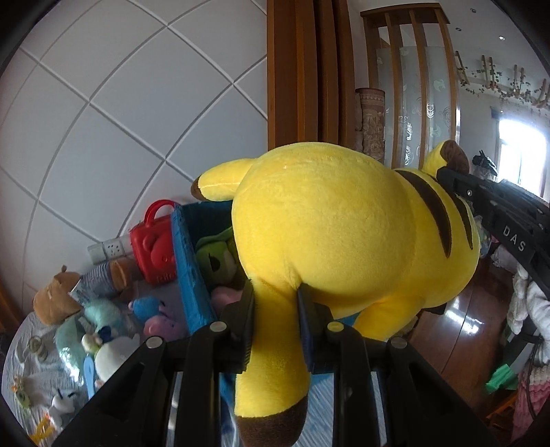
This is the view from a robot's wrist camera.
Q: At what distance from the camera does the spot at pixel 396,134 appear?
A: approx. 1.151 meters
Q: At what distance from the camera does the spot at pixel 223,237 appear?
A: approx. 0.527 meters
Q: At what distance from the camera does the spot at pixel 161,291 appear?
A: approx. 0.671 meters
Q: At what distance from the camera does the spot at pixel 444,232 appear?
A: approx. 0.109 meters
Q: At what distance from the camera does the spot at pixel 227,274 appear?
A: approx. 0.518 meters
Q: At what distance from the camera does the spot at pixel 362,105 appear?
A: approx. 1.010 meters
